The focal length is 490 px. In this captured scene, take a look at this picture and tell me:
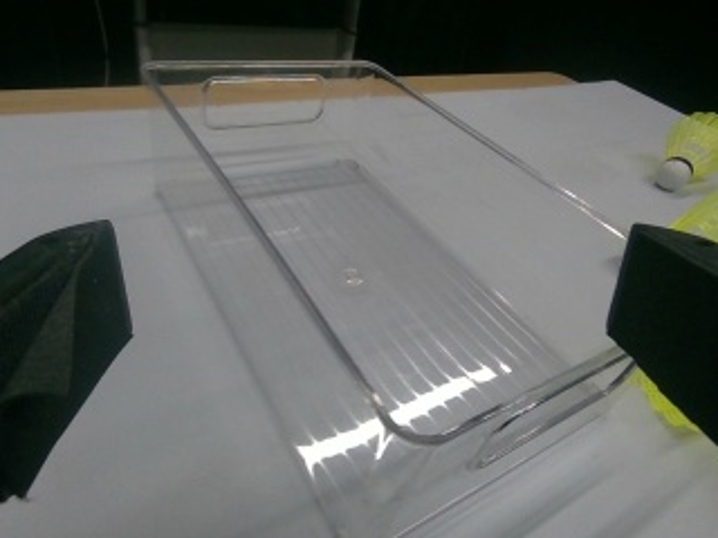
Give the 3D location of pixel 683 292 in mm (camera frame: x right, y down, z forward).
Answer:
(51, 4, 78)

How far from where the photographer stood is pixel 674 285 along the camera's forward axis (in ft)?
0.26

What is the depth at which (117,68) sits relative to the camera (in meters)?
1.40

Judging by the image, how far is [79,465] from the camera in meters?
0.23

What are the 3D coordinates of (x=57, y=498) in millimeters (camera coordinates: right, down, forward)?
(-136, 104, 214)

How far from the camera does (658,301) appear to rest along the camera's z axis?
0.08 meters

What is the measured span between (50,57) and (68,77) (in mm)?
64

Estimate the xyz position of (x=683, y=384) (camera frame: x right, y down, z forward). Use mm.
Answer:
(52, 19, 79)

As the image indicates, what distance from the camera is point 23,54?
51.78 inches

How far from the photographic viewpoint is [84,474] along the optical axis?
225 millimetres

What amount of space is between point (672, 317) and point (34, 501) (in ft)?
0.83

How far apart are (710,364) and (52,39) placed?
1.67 metres

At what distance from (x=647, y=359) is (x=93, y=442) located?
248 millimetres

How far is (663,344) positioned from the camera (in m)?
0.08

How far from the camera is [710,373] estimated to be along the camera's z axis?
7.5cm

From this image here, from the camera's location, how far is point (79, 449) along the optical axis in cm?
23.3
